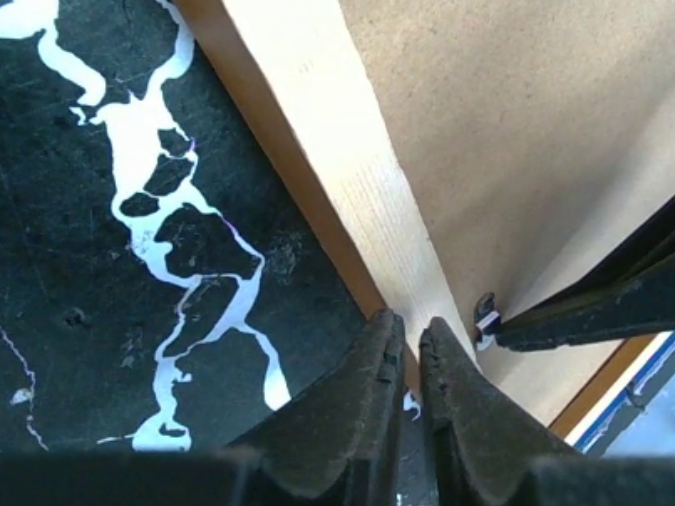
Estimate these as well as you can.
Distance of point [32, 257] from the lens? The camera is 114 mm from point [32, 257].
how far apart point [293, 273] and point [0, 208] That's roughly 62 mm.
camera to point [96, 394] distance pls The camera is 138 mm from point [96, 394].
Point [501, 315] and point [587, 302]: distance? The distance is about 36 mm.
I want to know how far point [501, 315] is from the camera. 205 mm.
